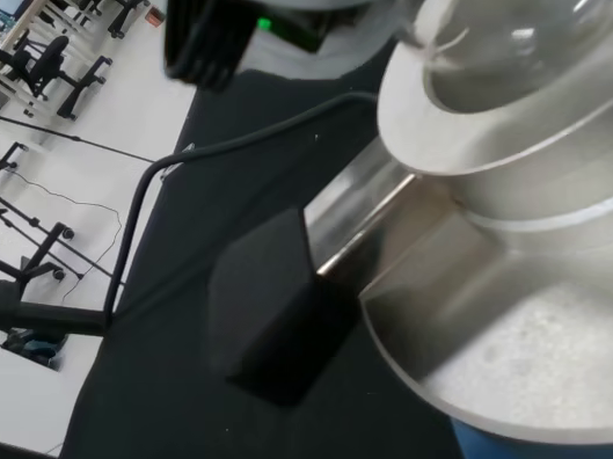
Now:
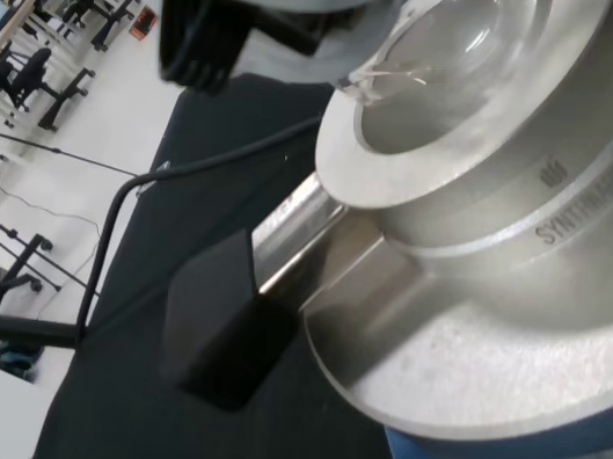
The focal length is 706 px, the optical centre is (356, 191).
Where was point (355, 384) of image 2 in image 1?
[428, 377]
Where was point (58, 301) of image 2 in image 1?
[81, 289]
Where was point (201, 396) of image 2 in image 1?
[253, 390]
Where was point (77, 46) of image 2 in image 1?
[93, 34]
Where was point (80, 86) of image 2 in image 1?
[98, 74]
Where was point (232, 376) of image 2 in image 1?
[288, 367]
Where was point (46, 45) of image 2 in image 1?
[64, 34]
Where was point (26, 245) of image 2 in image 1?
[47, 233]
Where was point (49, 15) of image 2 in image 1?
[65, 3]
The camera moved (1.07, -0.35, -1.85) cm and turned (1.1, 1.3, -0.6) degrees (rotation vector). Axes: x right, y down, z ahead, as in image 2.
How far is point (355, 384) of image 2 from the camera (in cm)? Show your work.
In image 1: (428, 377)
Lens distortion: small
Without the rotation = (428, 377) rotated by (-1.1, -1.3, 0.6) degrees = (410, 392)
Parallax in x = 410 - 355 = 55 px
Pixels from centre = 410 - 356 = 54 px
Depth = (focal length · move right - pixels from centre · move ahead) / parallax = (706 · 1.07 - 54 · (-1.85)) / 55 = (755.42 - (-99.9)) / 55 = 855.32 / 55 = 15.6 cm
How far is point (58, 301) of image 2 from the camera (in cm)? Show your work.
In image 1: (81, 289)
Lens distortion: small
Without the rotation = (81, 289) rotated by (-1.1, -1.3, 0.6) degrees = (60, 301)
Parallax in x = 60 - 58 = 2 px, too small to triangulate
Depth ≈ 309.5 cm
